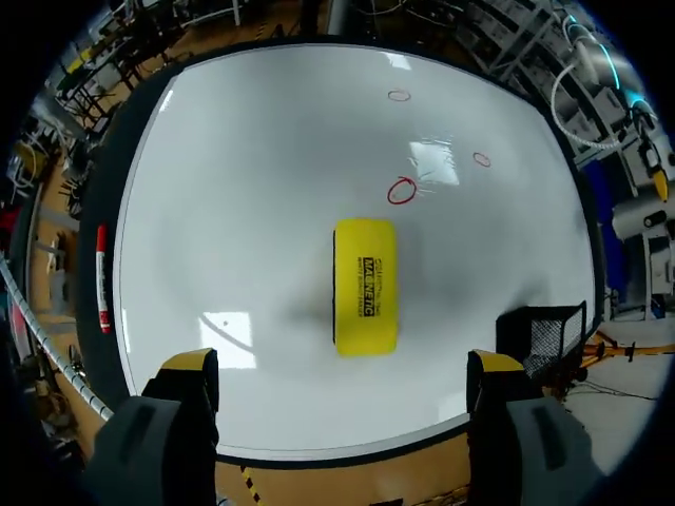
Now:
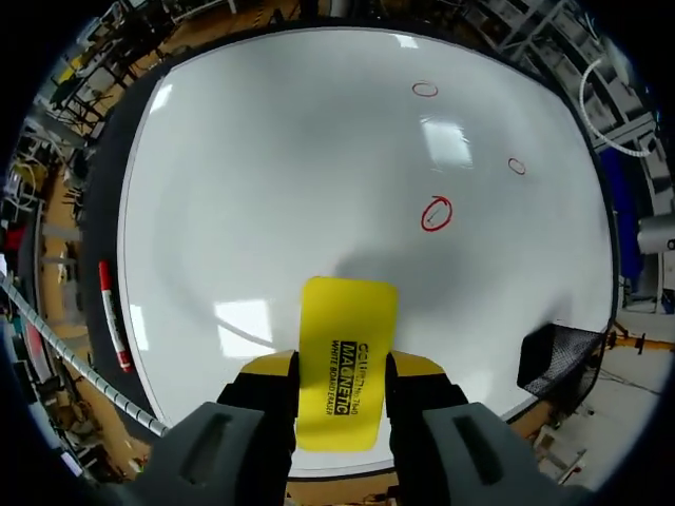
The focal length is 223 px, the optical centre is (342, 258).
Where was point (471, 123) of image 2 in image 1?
[442, 125]
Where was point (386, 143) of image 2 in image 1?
[361, 136]
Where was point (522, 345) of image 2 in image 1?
[496, 324]
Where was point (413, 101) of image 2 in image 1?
[389, 105]
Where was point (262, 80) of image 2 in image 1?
[264, 83]
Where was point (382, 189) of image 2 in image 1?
[354, 170]
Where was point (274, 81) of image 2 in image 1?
[274, 84]
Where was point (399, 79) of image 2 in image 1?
[379, 88]
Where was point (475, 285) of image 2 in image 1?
[441, 258]
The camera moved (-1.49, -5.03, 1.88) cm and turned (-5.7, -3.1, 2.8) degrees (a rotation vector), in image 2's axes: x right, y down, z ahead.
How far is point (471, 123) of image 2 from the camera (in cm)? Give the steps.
Same point in image 1: (442, 125)
Lens distortion: too large to triangulate
Estimated depth ≈ 19.2 cm
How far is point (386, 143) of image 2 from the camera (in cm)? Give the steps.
Same point in image 1: (361, 136)
Lens distortion: too large to triangulate
Estimated depth ≈ 18.2 cm
